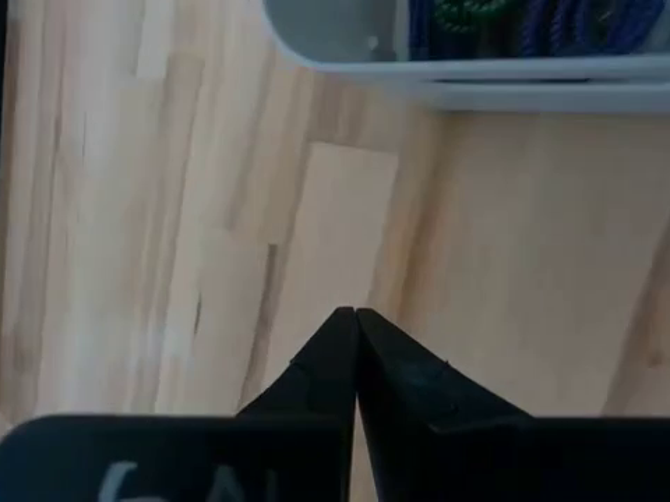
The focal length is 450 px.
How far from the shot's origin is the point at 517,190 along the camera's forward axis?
6.56 inches

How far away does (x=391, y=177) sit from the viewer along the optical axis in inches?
7.39

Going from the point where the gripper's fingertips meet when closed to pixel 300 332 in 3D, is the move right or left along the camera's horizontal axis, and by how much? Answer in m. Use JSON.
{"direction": "left", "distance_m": 0.023}

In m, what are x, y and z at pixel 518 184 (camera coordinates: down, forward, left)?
(-0.024, 0.166, -0.067)

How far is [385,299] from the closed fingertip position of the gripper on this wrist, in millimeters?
84

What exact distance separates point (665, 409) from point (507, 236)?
76 mm

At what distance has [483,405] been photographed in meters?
0.063

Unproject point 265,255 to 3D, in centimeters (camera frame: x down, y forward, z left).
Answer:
(0.2, 21.8, 3.4)

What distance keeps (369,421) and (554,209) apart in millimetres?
111

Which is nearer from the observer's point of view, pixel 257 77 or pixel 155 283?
pixel 257 77

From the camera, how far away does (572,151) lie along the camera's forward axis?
0.519 ft

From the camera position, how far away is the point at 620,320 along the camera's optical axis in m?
0.155

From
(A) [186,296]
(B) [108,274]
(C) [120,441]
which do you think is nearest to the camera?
(C) [120,441]

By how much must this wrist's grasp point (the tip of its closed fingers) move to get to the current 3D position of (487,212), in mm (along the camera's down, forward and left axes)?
(-35, 62, -51)

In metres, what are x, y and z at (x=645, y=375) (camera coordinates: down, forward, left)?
(0.042, 0.153, -0.104)

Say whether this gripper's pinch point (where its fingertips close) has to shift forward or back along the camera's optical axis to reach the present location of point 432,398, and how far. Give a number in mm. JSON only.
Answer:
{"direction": "back", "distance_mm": 45}

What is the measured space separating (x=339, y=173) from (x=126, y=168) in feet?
0.450

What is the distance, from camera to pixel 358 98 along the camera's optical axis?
0.192 meters

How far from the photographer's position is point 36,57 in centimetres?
28.7

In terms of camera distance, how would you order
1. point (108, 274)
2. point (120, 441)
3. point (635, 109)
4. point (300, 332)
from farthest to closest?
1. point (108, 274)
2. point (300, 332)
3. point (635, 109)
4. point (120, 441)

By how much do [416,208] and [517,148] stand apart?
0.140ft

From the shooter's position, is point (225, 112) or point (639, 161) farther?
point (225, 112)

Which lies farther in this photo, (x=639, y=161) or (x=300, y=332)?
(x=300, y=332)

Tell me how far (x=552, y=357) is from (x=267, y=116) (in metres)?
0.158

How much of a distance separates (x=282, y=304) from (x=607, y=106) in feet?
0.492

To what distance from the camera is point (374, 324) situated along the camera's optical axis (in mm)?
95

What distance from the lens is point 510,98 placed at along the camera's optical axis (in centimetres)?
15.2
